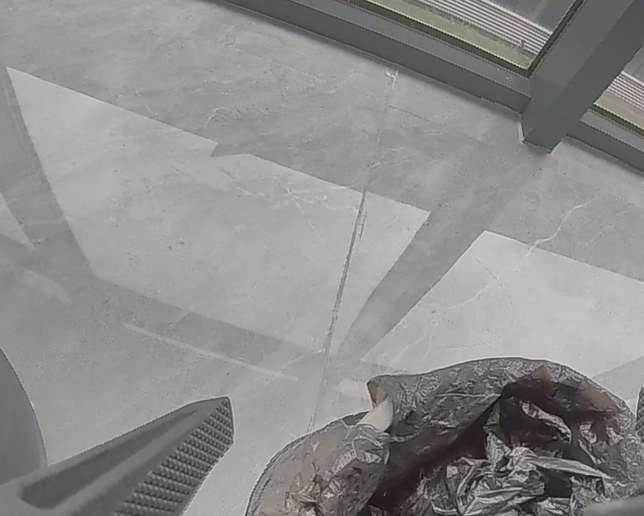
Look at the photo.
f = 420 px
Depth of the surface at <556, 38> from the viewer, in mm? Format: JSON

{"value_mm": 634}

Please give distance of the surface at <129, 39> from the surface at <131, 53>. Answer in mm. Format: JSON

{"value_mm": 37}

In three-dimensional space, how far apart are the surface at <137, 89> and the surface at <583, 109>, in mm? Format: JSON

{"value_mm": 714}

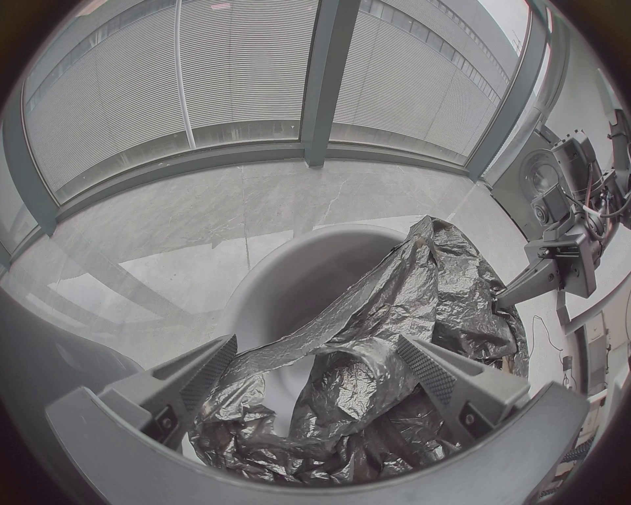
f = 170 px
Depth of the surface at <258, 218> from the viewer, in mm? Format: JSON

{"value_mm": 461}

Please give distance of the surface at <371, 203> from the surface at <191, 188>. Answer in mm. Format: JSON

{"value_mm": 647}

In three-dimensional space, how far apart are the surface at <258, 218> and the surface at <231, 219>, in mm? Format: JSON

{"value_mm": 75}

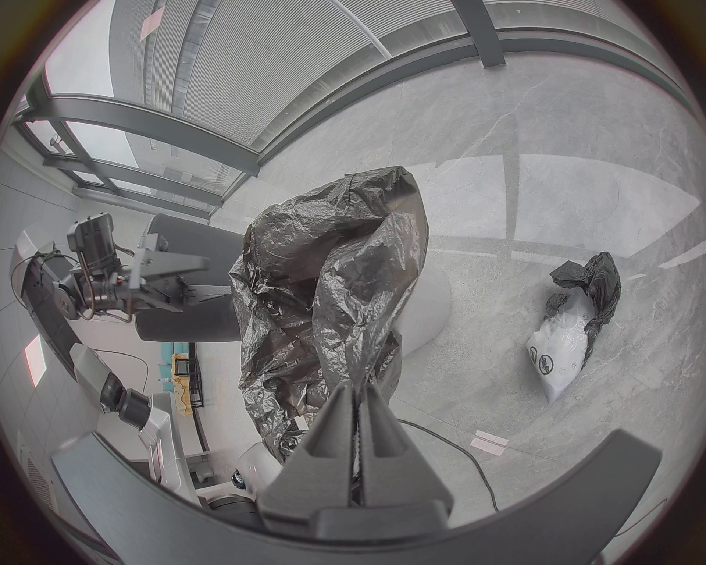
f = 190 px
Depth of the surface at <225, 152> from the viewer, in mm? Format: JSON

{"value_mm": 1009}

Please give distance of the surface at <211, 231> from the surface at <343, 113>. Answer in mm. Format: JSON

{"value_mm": 681}

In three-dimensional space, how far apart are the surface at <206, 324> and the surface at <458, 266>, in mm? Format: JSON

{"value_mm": 550}

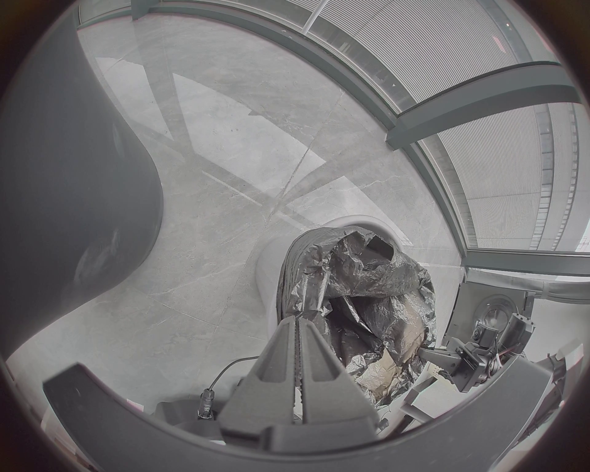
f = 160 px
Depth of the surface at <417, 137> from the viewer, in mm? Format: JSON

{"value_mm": 471}

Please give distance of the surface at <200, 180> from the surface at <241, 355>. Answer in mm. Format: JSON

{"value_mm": 445}

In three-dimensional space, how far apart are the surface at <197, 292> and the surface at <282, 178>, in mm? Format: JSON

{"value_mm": 342}

